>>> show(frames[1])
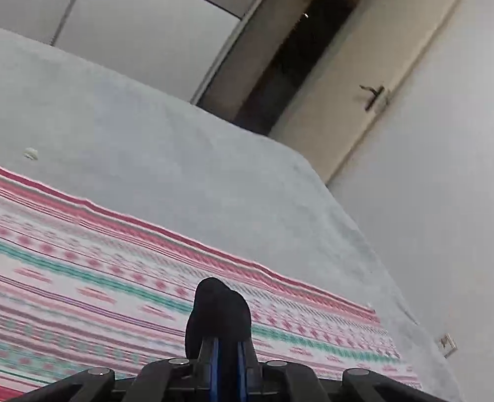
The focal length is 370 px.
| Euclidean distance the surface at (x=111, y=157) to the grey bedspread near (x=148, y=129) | 23.6 centimetres. |
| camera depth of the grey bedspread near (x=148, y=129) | 80.9 centimetres. |
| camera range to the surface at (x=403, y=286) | 139.9 centimetres. |
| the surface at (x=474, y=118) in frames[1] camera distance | 133.6 centimetres. |
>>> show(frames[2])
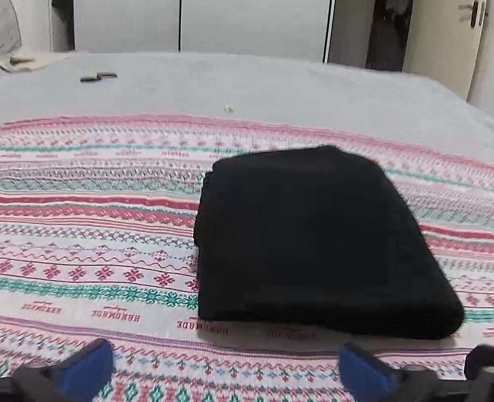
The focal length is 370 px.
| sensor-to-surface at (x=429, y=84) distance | 125.1 centimetres. |
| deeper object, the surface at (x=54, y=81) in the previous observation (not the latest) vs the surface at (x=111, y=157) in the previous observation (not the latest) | The surface at (x=54, y=81) in the previous observation (not the latest). |
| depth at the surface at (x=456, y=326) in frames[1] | 112.3 centimetres. |
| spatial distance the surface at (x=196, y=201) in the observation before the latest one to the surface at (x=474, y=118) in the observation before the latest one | 133.0 centimetres. |
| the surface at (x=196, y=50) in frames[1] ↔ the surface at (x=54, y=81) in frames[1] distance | 109.6 centimetres. |
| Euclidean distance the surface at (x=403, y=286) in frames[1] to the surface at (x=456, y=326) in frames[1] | 31.2 centimetres. |
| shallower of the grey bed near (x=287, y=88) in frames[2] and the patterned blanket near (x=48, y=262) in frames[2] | The patterned blanket. |
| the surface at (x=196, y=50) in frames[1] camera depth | 173.8 centimetres. |
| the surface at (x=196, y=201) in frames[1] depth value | 62.8 centimetres. |
